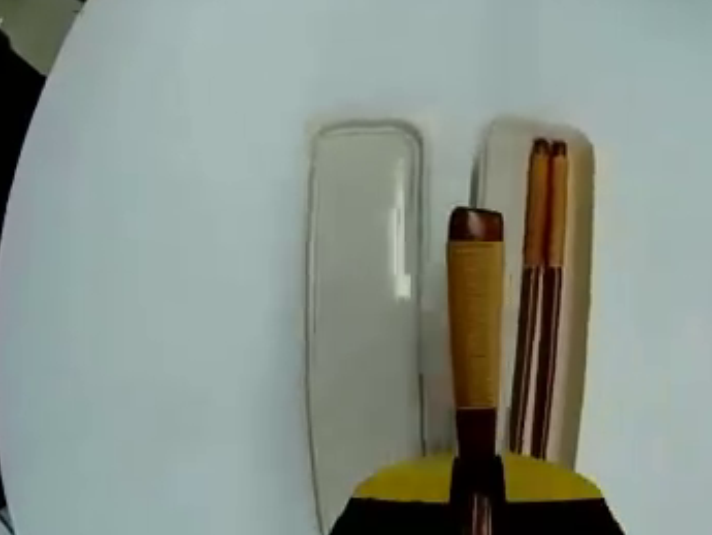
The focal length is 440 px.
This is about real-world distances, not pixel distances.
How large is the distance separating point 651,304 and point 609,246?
1.49 inches

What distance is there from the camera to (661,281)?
0.599 feet

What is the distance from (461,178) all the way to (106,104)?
0.716 ft

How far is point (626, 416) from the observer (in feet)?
0.58

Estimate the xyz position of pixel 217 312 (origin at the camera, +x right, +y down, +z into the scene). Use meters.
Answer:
(-0.067, 0.021, 0.201)

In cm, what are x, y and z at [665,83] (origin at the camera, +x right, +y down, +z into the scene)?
(17.9, -11.4, 19.6)

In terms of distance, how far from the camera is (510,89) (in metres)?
0.20

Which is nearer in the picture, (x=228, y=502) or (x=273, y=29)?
(x=228, y=502)

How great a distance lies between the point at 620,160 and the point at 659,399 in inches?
5.08

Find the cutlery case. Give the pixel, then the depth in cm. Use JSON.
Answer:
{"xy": [362, 296], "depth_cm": 19.5}

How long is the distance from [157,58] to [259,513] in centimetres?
25.4

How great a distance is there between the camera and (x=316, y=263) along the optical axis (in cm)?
19.9

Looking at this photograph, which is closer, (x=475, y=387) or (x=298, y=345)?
(x=475, y=387)

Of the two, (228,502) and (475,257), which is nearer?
(475,257)

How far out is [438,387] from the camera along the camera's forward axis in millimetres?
186

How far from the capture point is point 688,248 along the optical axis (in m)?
0.18

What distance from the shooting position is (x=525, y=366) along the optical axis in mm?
179

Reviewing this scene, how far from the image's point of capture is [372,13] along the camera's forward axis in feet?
0.71
